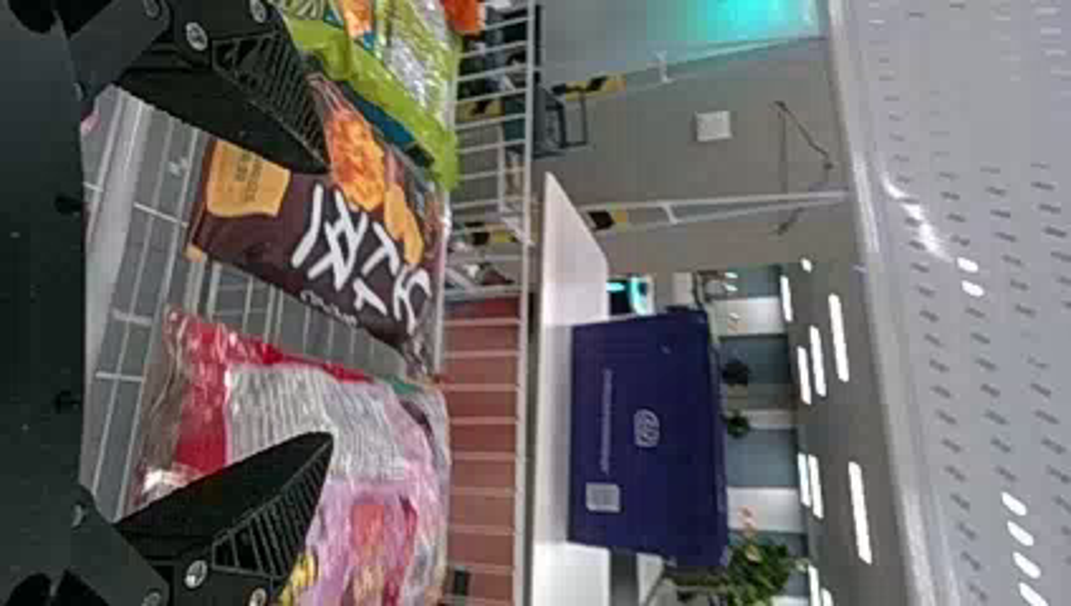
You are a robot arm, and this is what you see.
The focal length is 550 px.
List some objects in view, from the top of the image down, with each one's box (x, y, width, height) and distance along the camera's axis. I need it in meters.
green snack bag: [275, 0, 185, 189]; 0.393 m
brown snack bag: [187, 76, 258, 295]; 0.355 m
dark blue box: [568, 311, 159, 255]; 1.182 m

